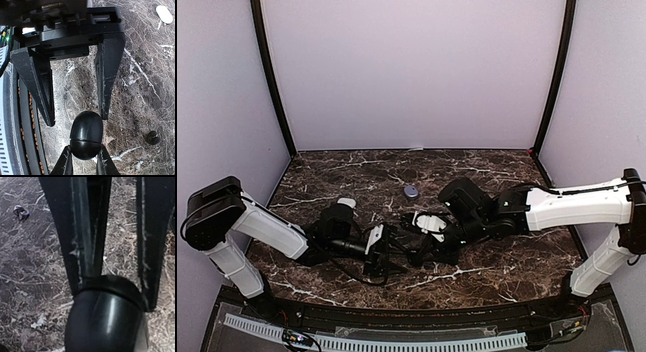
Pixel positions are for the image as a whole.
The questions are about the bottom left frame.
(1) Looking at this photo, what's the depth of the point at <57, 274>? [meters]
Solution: 0.292 m
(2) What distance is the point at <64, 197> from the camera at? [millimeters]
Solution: 79 mm
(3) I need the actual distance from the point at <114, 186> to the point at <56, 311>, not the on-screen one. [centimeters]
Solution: 30.2 cm
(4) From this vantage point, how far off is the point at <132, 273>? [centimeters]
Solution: 28.3 cm
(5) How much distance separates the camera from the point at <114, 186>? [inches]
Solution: 18.2 in
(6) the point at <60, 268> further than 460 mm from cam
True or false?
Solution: False
